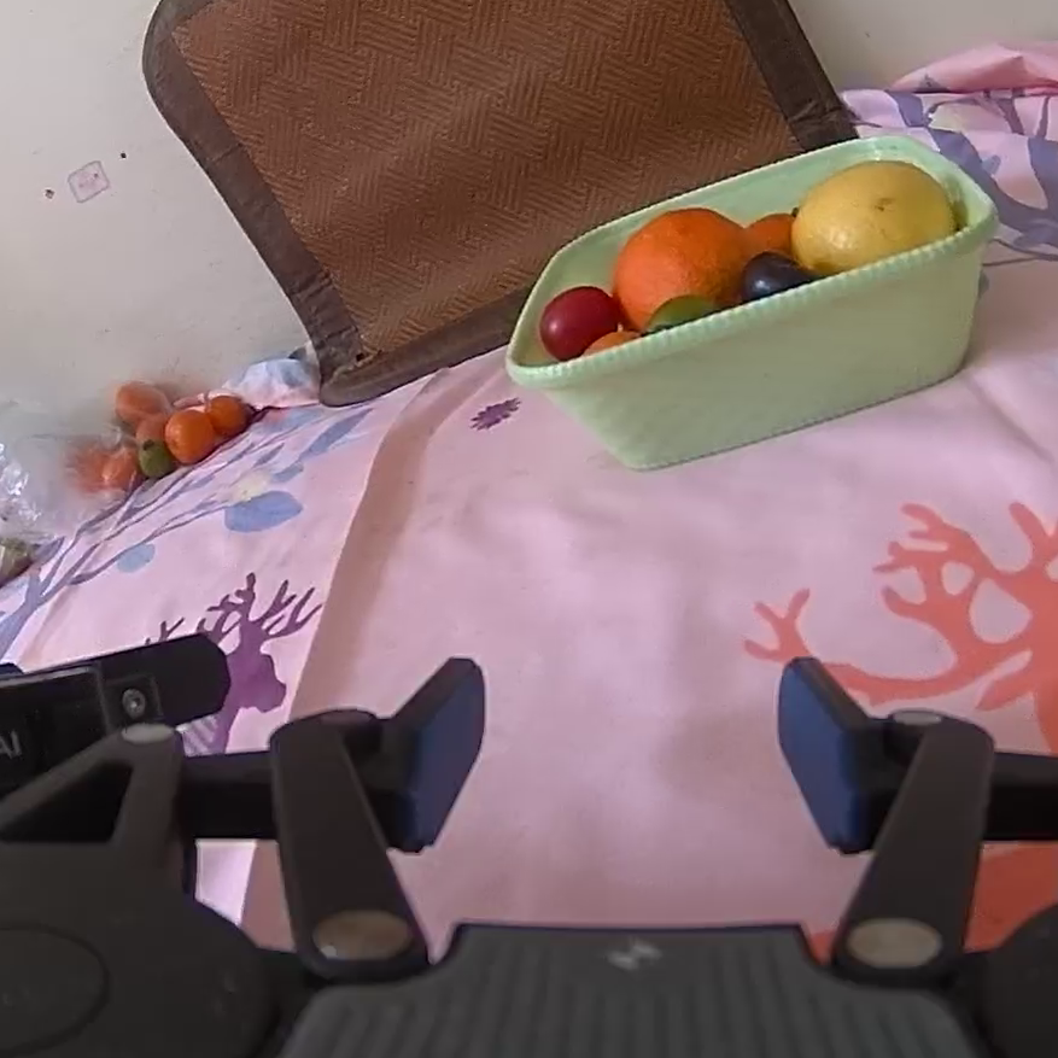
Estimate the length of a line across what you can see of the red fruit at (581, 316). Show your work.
Real size ≈ 3.0 cm
Edge pixels: (543, 342), (611, 296)
Apparent size = √((611 − 543)² + (342 − 296)²) = 82 px
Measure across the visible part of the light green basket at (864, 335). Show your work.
Real size ≈ 15.8 cm
Edge pixels: (517, 382), (991, 231)
Apparent size = √((991 − 517)² + (382 − 231)²) = 497 px
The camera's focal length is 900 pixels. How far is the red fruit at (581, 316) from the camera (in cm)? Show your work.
Depth = focal length × real size / apparent size = 900 × 3.0 / 82 = 32.9 cm
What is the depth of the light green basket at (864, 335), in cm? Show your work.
Depth = focal length × real size / apparent size = 900 × 15.8 / 497 = 28.6 cm
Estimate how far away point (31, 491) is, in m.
0.523
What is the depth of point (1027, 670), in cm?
18.5
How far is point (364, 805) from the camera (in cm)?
7.6
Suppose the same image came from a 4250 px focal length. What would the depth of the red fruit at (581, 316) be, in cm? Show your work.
Depth = focal length × real size / apparent size = 4250 × 3.0 / 82 = 155.5 cm
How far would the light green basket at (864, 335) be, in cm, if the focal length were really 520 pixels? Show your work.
Depth = focal length × real size / apparent size = 520 × 15.8 / 497 = 16.5 cm
